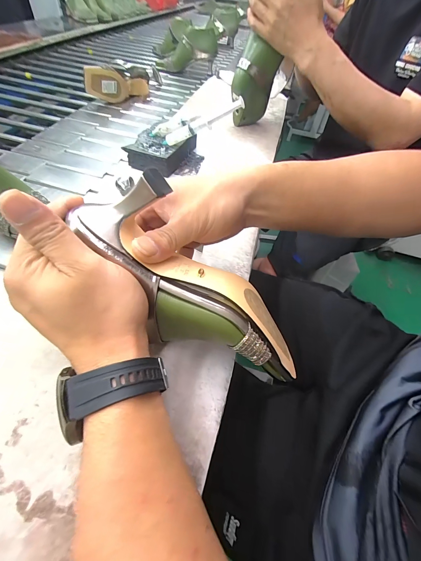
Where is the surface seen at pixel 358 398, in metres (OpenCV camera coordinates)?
(0.191, 0.153, 0.333)

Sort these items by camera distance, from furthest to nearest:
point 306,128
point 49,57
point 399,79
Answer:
point 306,128 > point 49,57 > point 399,79

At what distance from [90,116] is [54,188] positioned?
0.353 meters

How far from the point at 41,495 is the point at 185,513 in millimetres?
116

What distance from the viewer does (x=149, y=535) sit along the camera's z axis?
0.405ft

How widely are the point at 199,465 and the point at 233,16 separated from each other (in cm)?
197.4

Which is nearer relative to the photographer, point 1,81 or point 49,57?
point 1,81

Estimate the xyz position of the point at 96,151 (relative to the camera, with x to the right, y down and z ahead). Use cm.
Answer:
(-26.2, -29.7, 59.4)

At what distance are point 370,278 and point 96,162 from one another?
1.440 meters

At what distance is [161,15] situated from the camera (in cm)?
178.2

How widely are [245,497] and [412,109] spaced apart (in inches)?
27.48

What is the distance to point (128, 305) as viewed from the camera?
171mm

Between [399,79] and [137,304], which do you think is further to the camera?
[399,79]

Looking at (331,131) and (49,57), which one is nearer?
(331,131)

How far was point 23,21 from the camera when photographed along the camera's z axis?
57.76 inches

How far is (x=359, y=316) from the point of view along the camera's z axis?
17.03 inches

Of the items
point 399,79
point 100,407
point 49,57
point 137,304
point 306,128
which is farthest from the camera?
point 306,128

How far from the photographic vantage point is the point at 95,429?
14.2cm

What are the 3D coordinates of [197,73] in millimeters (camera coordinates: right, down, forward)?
(-52, -822, 1024)

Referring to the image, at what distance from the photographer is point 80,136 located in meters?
0.621

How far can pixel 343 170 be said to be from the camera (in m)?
0.263

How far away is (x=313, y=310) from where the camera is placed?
45.6 cm

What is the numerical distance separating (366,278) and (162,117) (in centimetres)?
129.0
